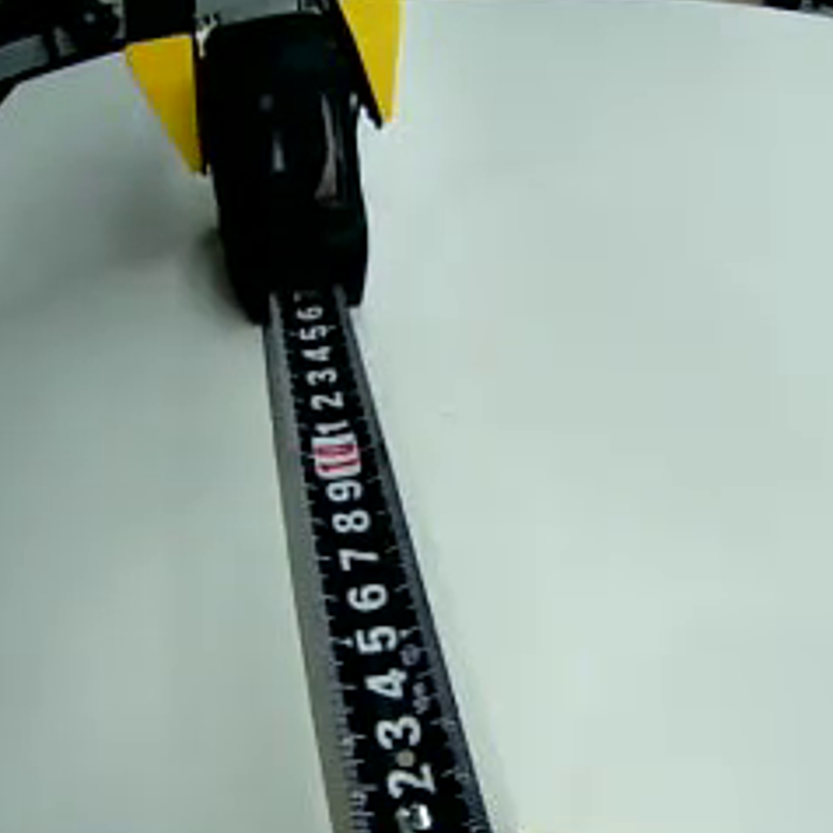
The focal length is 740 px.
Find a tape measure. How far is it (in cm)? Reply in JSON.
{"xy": [397, 750], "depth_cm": 13.0}
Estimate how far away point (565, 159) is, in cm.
29.2
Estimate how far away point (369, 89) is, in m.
0.207
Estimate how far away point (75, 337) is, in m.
0.230
